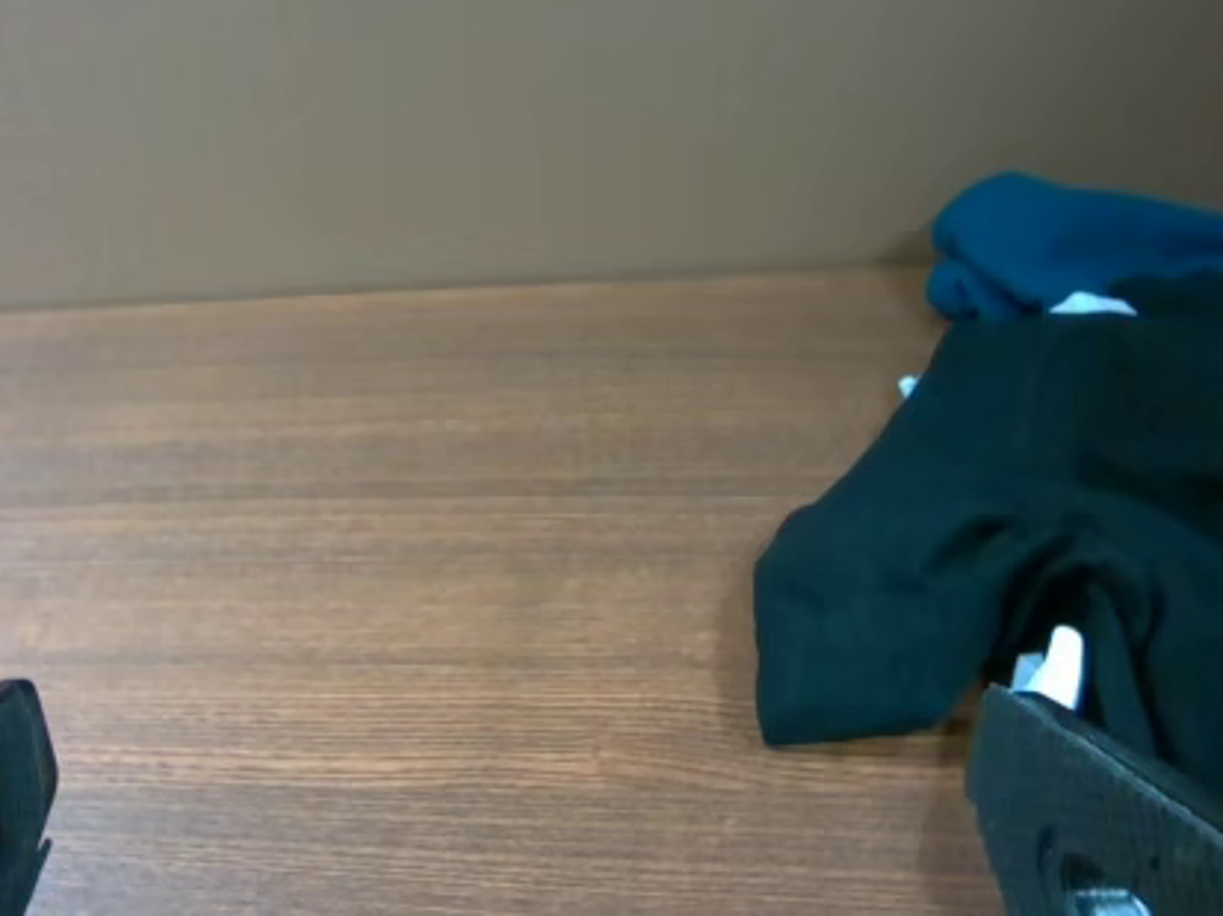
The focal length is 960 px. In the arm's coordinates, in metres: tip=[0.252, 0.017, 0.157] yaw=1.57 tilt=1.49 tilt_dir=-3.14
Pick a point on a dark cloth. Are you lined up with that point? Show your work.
Dark cloth: at (1180, 477)
Spot straight below the gripper: below the image
Error right in the image ≈ 0.214 m
Error up in the image ≈ 0.206 m
Image right, in the arm's axes = (cos(yaw), sin(yaw)) = (cos(1.57), sin(1.57)) = (0.001, 1.000)
Image up, in the arm's axes = (-sin(yaw), cos(yaw)) = (-1.000, 0.001)
Move = error right · image right + error up · image up = 0.214 · (0.001, 1.000) + 0.206 · (-1.000, 0.001) = (-0.206, 0.214) m
New position = tip + move = (0.252, 0.017) + (-0.206, 0.214) = (0.046, 0.231) m
Distance to move = √((-0.206)² + 0.214²) = 0.297 m
Lined up (within 0.02 m)? 0.297 ≥ 0.02, so no
